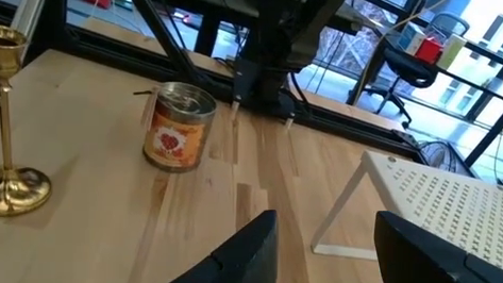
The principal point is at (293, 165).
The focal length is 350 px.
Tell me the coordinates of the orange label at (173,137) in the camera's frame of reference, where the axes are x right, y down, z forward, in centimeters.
(-15.2, -3.1, 41.3)
